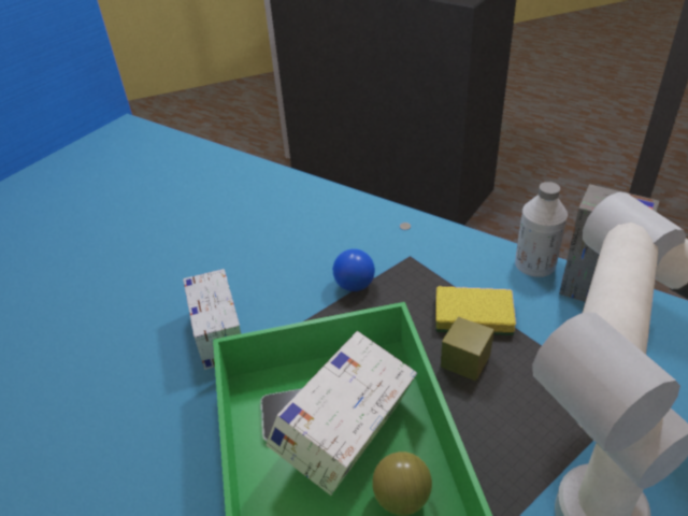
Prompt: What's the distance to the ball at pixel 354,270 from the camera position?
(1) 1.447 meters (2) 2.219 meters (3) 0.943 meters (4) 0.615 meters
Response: (3) 0.943 meters

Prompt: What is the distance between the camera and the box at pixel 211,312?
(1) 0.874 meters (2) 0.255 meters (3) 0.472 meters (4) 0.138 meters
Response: (1) 0.874 meters

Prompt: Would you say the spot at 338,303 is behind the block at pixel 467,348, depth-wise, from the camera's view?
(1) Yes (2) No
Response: (1) Yes

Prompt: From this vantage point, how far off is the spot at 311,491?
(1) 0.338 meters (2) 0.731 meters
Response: (2) 0.731 meters

